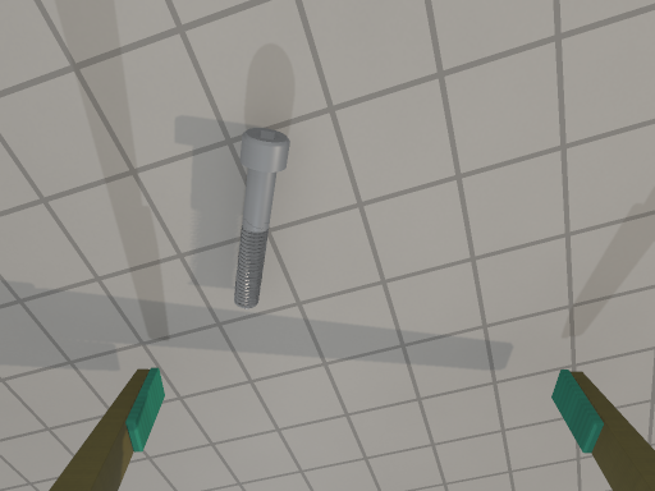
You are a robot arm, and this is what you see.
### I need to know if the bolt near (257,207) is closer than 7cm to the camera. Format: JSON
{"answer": false}

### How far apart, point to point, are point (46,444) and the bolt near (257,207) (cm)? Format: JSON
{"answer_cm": 11.2}

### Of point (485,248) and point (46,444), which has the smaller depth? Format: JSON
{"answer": "point (485,248)"}

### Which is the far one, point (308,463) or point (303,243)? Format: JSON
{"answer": "point (308,463)"}

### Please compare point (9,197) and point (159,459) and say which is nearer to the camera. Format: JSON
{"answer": "point (9,197)"}

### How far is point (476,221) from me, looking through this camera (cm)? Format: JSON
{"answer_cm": 10.4}

